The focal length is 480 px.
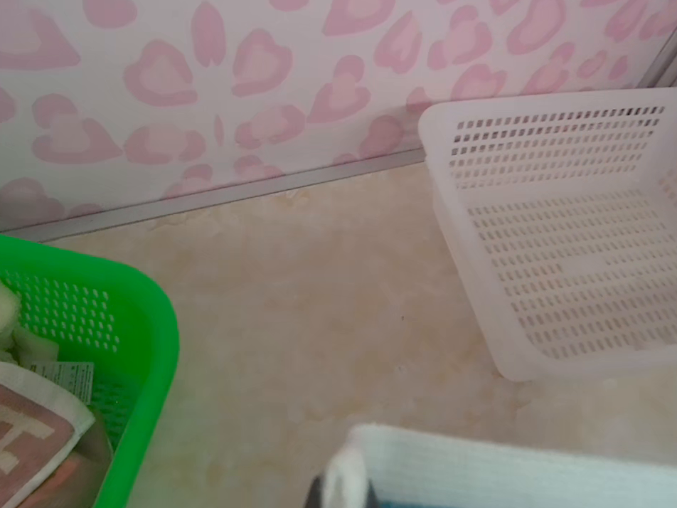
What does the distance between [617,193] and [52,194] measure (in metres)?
0.611

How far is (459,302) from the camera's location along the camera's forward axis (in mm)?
461

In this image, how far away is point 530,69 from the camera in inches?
22.18

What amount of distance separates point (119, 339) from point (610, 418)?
1.339 ft

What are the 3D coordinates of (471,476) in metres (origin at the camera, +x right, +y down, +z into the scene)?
(0.027, 0.041, 0.098)

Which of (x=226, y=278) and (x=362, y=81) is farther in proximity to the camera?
(x=362, y=81)

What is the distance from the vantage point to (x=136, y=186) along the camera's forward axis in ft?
1.611

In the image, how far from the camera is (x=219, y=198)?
1.668ft

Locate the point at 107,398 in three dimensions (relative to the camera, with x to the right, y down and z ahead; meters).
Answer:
(-0.180, 0.104, 0.378)

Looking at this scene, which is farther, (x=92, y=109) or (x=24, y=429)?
(x=92, y=109)

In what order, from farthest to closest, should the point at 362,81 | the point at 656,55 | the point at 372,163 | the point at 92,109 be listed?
the point at 656,55, the point at 372,163, the point at 362,81, the point at 92,109

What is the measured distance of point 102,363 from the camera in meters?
0.388

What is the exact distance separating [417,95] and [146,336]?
1.209 feet

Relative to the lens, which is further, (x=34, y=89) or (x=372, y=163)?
(x=372, y=163)

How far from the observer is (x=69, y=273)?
1.096 ft

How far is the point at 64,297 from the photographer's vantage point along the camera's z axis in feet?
1.147

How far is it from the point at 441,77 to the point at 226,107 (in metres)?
0.238

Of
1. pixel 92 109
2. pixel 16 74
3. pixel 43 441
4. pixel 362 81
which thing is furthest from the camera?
pixel 362 81

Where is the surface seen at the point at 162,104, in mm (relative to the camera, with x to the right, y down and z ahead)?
(-161, -128, 431)

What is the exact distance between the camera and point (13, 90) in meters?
0.376

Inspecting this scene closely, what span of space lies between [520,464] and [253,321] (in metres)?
0.351

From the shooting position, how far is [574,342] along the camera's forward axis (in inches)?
17.29

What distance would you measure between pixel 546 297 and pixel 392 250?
0.154 metres
